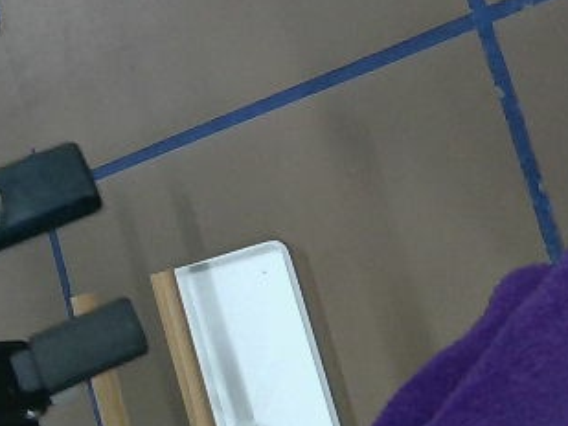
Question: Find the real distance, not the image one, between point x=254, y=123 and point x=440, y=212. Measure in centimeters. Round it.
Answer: 15

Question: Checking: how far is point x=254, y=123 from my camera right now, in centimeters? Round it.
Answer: 59

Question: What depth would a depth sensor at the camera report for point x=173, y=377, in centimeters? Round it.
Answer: 66

